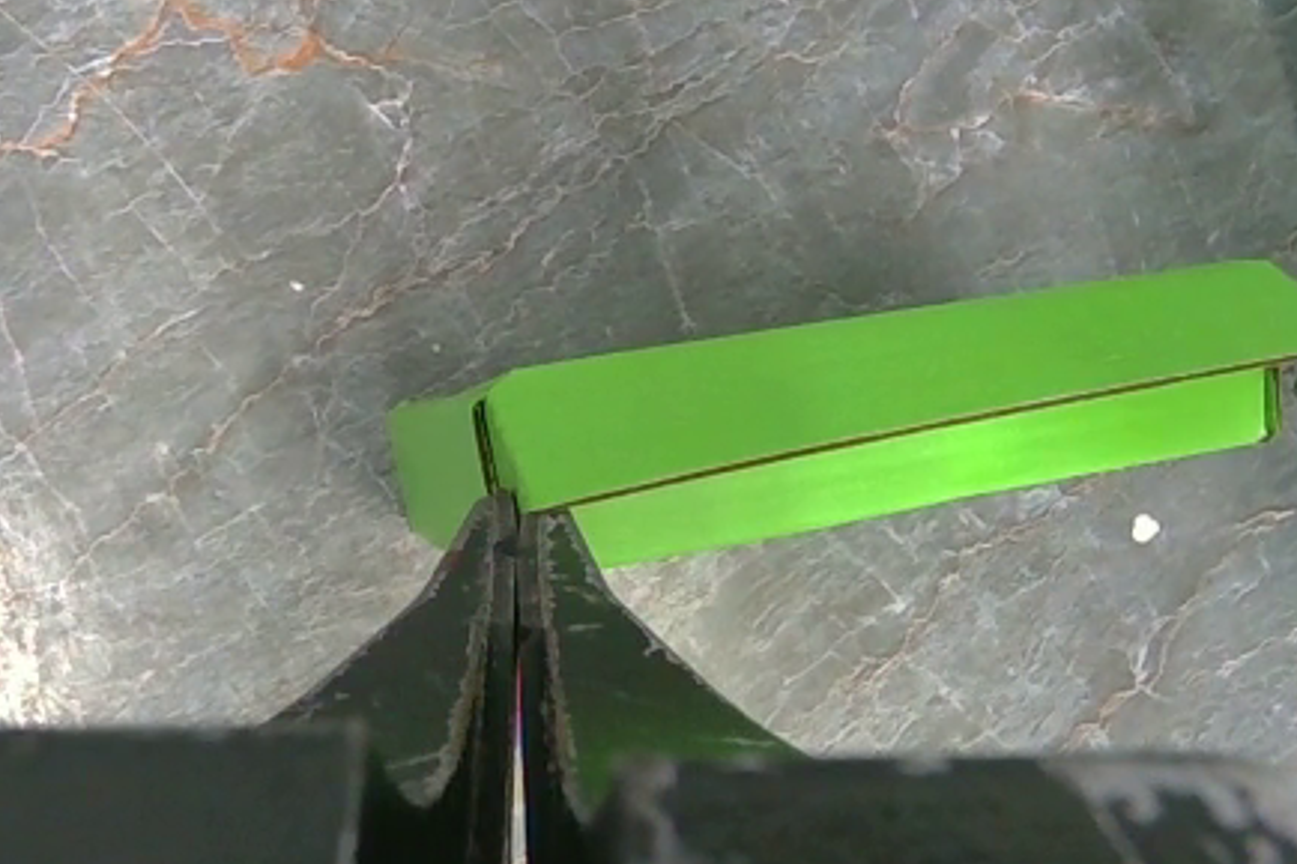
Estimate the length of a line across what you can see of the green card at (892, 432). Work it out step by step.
Actual size ≈ 2.9 cm
Edges: (873, 316), (906, 511)
Size in the image = √((906 − 873)² + (511 − 316)²) = 198 px
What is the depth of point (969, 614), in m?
0.257
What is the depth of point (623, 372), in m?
0.157
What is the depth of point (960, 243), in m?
0.260
